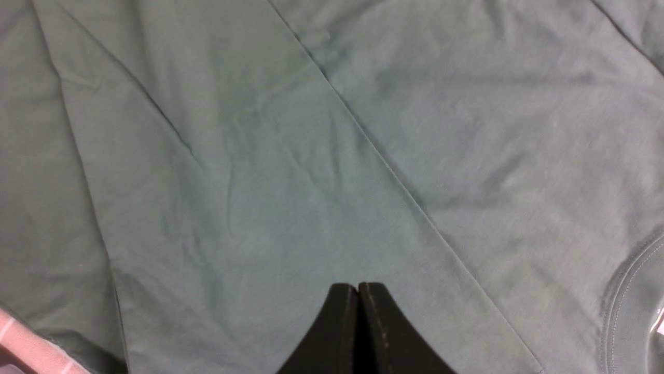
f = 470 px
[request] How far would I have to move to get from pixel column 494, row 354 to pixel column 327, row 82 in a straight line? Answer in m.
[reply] ~0.205 metres
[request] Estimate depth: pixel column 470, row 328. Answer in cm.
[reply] ~29.7 centimetres
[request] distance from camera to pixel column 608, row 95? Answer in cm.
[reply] ~30.8 centimetres
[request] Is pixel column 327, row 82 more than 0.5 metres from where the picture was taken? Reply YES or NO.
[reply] NO
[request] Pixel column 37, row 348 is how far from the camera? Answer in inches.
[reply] ~12.1 inches
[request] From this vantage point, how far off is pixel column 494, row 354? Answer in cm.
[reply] ~29.6 centimetres
